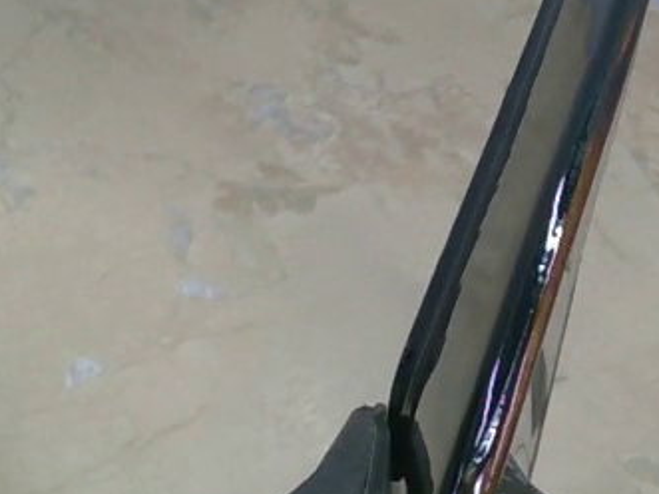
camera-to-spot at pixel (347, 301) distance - 18.4 inches.
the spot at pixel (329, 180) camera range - 20.7 inches.
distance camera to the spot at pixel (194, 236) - 19.3 inches.
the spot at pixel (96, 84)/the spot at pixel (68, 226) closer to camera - The spot at pixel (68, 226).
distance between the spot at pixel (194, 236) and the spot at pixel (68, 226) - 2.6 inches.
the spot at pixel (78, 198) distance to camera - 19.8 inches.
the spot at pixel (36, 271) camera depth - 18.5 inches.
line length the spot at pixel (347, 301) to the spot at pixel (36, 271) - 6.3 inches.
